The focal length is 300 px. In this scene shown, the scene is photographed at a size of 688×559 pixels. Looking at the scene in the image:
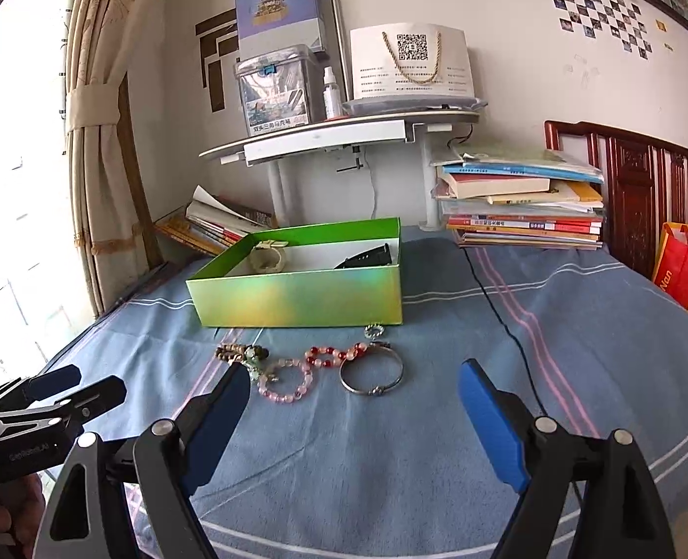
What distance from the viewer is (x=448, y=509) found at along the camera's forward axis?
0.14 meters

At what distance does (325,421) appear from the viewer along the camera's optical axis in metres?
0.23

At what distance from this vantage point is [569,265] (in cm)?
36.2

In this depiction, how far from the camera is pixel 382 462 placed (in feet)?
0.60

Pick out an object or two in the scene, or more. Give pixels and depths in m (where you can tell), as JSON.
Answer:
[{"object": "red-and-pink bead strand", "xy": [333, 356]}, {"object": "green open box", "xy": [297, 298], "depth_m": 0.339}, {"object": "pink bead bracelet", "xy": [284, 382]}, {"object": "pale bangle", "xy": [267, 259]}, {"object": "small ring", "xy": [374, 330]}, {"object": "silver bangle", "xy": [371, 375]}]

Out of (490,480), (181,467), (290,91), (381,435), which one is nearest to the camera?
(181,467)

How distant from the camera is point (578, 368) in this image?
0.693 feet

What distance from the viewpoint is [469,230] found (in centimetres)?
50.4

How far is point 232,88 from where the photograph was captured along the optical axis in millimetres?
624

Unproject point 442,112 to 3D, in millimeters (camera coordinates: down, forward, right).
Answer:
(-237, 366, 137)

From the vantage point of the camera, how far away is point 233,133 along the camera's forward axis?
0.68 metres

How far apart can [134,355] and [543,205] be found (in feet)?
2.18

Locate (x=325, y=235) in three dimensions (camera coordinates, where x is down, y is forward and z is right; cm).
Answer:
(-7.4, 51.3, -3.2)

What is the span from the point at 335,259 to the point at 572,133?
26.59 inches

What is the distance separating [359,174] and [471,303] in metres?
0.46

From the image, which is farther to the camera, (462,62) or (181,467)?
(462,62)

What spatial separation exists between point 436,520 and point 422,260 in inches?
15.51

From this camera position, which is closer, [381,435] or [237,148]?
[381,435]
